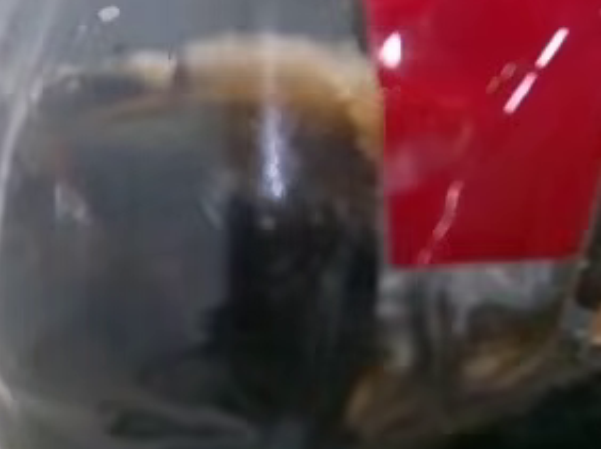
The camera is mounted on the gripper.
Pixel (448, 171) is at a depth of 6.7 cm.
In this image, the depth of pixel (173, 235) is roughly 6.6 cm.
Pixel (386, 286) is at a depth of 6.4 cm.
